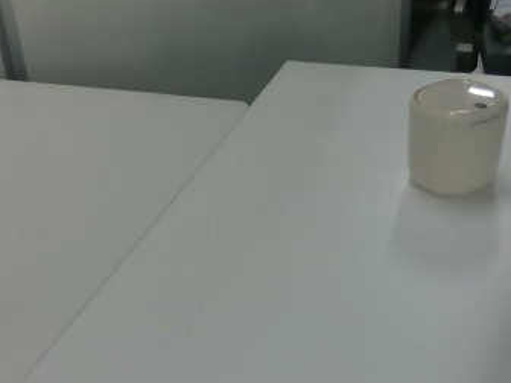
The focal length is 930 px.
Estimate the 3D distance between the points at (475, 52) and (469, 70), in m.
0.023
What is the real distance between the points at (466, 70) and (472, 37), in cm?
6.1
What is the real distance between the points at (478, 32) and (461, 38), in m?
0.022
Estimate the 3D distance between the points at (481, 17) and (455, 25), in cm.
3.9
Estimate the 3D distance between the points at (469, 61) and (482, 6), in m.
0.065
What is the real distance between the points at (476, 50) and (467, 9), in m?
0.084
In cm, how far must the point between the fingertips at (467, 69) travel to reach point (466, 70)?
0.7
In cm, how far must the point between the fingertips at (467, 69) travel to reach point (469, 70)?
0.8
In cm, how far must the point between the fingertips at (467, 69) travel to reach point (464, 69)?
1.3
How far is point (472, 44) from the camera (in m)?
1.023
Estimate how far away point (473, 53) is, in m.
1.036
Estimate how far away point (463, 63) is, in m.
1.042
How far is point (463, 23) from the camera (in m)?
0.980
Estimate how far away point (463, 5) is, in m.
0.961
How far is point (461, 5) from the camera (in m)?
0.961
